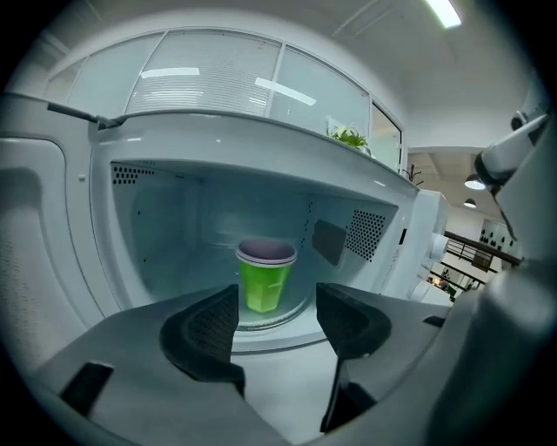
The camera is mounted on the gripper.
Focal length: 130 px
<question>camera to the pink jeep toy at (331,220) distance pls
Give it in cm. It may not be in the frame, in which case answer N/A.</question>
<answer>N/A</answer>
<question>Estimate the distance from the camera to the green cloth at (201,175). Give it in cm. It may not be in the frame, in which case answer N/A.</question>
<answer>N/A</answer>
